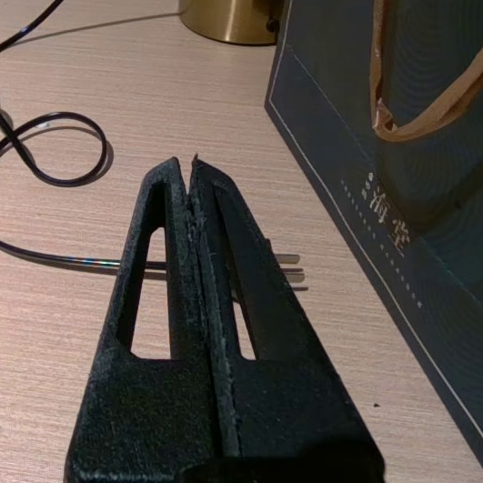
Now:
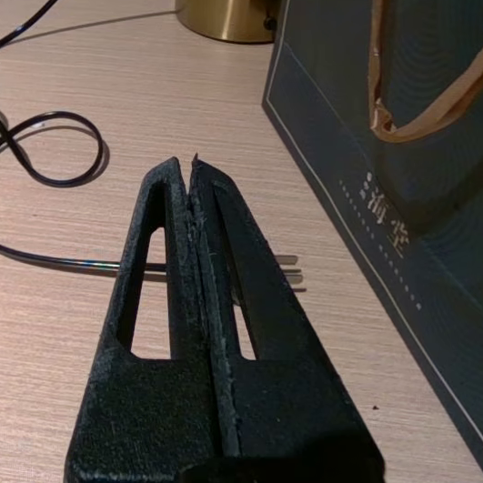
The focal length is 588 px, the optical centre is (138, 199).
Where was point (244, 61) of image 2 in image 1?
[246, 62]
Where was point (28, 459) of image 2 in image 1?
[33, 454]
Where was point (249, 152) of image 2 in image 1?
[252, 152]
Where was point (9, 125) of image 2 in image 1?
[14, 125]
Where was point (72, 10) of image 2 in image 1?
[76, 12]
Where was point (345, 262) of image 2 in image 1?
[346, 261]
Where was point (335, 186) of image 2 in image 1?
[337, 185]
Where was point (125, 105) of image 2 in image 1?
[129, 105]
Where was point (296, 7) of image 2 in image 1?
[299, 9]
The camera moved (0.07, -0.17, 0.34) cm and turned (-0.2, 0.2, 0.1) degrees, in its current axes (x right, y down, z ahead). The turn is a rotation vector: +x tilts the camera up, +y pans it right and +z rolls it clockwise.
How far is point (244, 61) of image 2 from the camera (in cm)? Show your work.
In image 1: (246, 62)
Lens distortion: small
Without the rotation = (246, 62) rotated by (0.2, -0.2, -0.1) degrees = (244, 60)
Parallax in y = 60 - 61 = -1 px, too small to triangulate
Depth ≈ 49.9 cm
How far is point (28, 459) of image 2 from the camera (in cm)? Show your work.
In image 1: (33, 454)
Lens distortion: small
Without the rotation = (33, 454) rotated by (0.2, -0.2, -0.1) degrees = (31, 452)
Parallax in y = 452 - 459 = -7 px, too small to triangulate
Depth ≈ 24.2 cm
